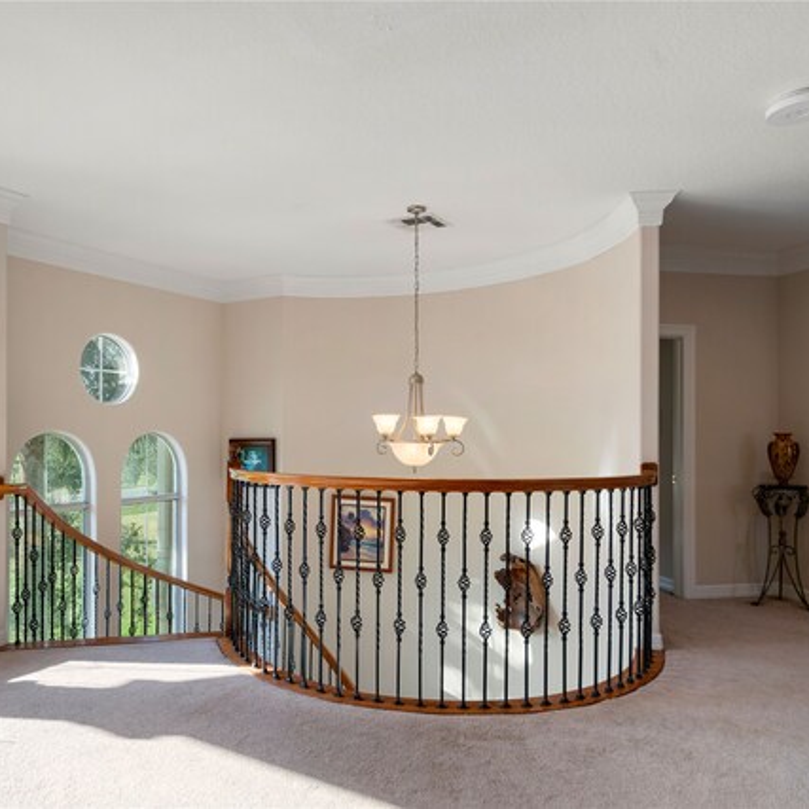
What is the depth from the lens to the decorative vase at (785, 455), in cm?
529.9
